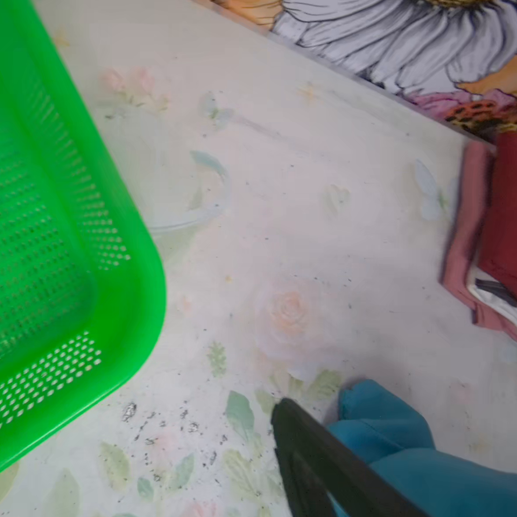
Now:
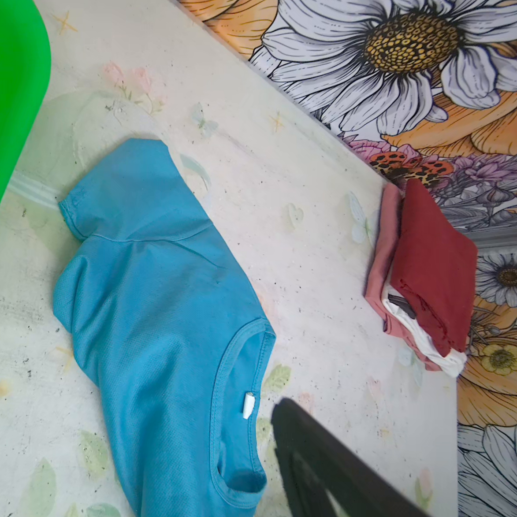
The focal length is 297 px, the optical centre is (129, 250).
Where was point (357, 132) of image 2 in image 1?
[421, 86]
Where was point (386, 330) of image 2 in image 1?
[477, 322]
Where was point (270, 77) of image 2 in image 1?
[299, 44]
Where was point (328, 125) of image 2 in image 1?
[381, 84]
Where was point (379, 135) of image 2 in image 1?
[453, 84]
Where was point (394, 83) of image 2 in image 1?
[464, 18]
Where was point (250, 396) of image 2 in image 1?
hidden
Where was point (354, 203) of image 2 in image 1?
[421, 172]
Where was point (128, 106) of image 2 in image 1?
[130, 110]
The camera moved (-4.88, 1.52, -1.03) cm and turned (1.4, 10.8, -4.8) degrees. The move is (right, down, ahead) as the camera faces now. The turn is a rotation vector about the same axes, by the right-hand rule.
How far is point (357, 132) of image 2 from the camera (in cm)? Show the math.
Match in image 1: (421, 86)
Lens distortion: small, but non-square pixels can throw off triangulation
Depth ≈ 53.4 cm
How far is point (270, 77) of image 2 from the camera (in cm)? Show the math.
Match in image 1: (299, 44)
Lens distortion: small, but non-square pixels can throw off triangulation
Depth ≈ 48.8 cm
